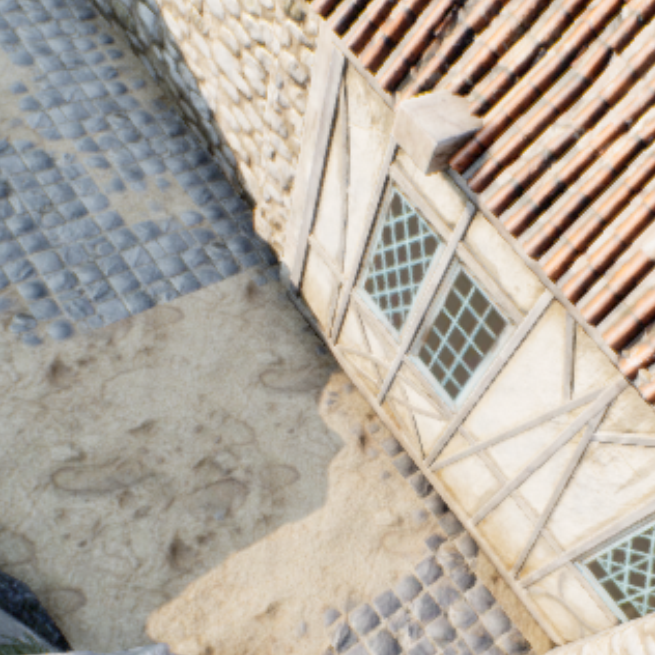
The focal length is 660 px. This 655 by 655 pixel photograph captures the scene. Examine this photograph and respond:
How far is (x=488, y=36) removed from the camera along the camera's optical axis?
443 centimetres

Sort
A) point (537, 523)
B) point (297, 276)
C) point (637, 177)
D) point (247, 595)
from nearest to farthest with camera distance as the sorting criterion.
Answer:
point (637, 177), point (537, 523), point (247, 595), point (297, 276)

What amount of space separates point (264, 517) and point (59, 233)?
11.6 ft

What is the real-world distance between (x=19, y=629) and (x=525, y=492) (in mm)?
3738

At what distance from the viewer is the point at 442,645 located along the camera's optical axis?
17.6 feet

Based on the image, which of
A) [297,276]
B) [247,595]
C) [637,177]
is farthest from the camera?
[297,276]

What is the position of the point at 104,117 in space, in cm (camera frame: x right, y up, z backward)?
(-236, 220, -830)

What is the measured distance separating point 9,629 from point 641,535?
4.25 metres

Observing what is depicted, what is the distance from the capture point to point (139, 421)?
6205 millimetres

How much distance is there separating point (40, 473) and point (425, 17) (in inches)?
179

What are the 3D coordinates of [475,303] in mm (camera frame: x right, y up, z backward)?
(1090, 146, -4784)

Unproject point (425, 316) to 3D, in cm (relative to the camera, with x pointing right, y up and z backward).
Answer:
(81, 6, -536)

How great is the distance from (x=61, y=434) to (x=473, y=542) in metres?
3.80

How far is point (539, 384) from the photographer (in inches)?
177

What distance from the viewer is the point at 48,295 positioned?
682cm

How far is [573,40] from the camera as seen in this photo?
409 centimetres

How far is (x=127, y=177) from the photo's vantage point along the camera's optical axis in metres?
7.85

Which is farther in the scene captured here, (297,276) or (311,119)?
(297,276)

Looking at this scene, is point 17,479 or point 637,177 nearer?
point 637,177

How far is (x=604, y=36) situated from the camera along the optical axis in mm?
4068

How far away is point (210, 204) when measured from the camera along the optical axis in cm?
785

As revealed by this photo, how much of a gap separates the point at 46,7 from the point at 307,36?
494 cm

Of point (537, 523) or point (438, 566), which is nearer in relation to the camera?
point (537, 523)
